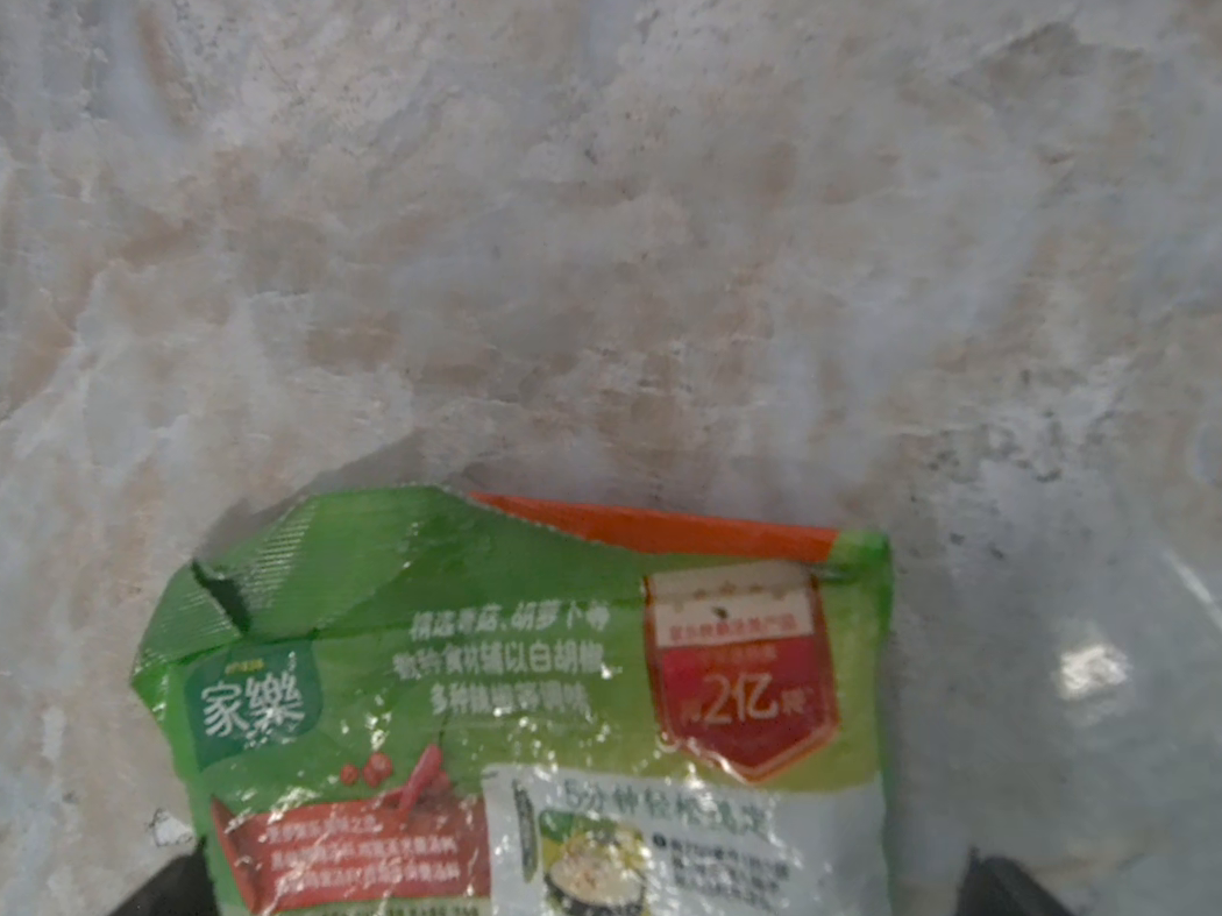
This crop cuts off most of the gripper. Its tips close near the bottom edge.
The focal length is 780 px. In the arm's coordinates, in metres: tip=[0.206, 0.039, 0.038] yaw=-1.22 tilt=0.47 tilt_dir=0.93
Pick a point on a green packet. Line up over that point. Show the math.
Green packet: at (523, 729)
Where the gripper would land: (613, 830)
Offset right in the image ≈ -0.014 m
Offset up in the image ≈ 0.012 m
Image right, in the arm's axes = (cos(yaw), sin(yaw)) = (cos(-1.22), sin(-1.22)) = (0.344, -0.939)
Image up, in the arm's axes = (-sin(yaw), cos(yaw)) = (0.939, 0.344)
Move = offset right × image right + offset up × image up = -0.014 × (0.344, -0.939) + 0.012 × (0.939, 0.344) = (0.006, 0.017) m
Goal = tip + move = (0.206, 0.039) + (0.006, 0.017) = (0.212, 0.056) m
Distance to move = √(0.006² + 0.017²) = 0.018 m
Lined up to begin with (within 0.02 m)? 0.018 < 0.02, so yes
